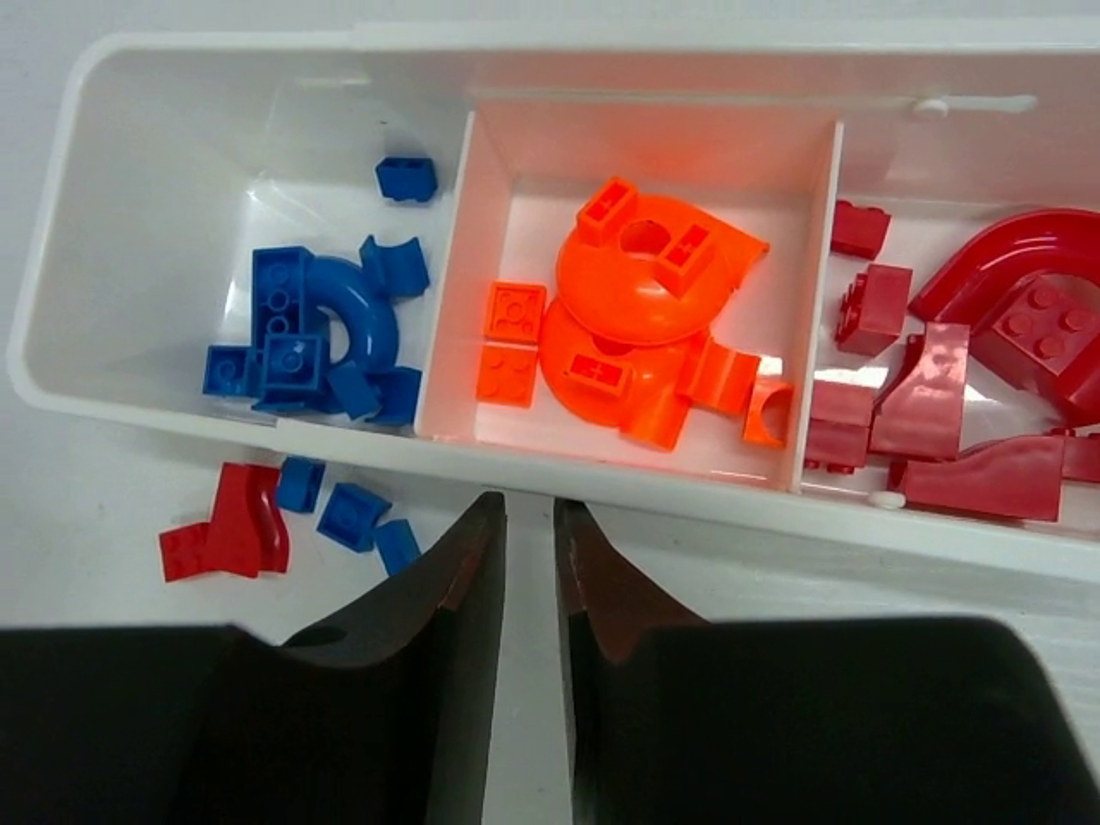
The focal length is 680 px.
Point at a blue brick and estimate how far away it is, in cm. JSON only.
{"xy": [353, 511], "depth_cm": 19.9}
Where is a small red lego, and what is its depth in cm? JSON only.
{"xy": [1002, 480], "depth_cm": 15.1}
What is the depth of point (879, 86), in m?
0.127
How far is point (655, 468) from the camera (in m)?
0.184
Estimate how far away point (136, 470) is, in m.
0.229
